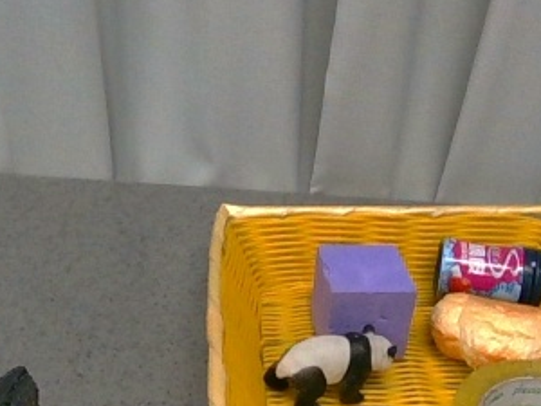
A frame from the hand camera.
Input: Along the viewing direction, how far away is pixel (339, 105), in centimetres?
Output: about 68 cm
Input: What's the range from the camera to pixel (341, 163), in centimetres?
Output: about 72 cm
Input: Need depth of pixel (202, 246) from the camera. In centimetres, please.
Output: about 64 cm
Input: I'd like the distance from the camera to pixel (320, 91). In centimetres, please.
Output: about 69 cm
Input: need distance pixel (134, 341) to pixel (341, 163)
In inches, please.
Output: about 12 in
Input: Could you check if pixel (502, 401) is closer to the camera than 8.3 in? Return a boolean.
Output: false
